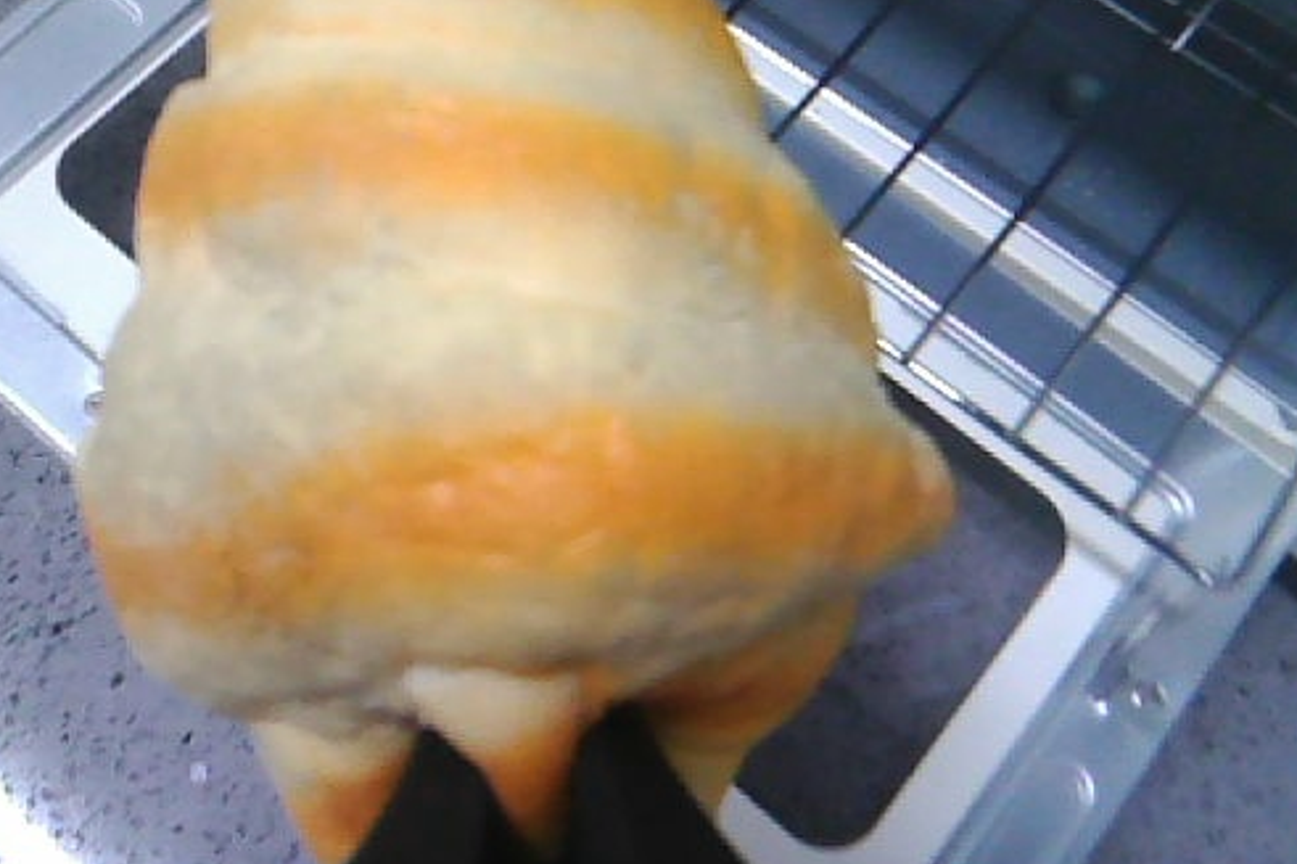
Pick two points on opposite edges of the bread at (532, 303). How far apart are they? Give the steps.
Physical size: about 6.6 cm
Opposite edges: (90, 538), (790, 167)
Size in the image = sqrt((790 - 90)^2 + (538 - 167)^2) = 792 px
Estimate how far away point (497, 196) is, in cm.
9.4
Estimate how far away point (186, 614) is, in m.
0.096
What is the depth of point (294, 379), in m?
0.092
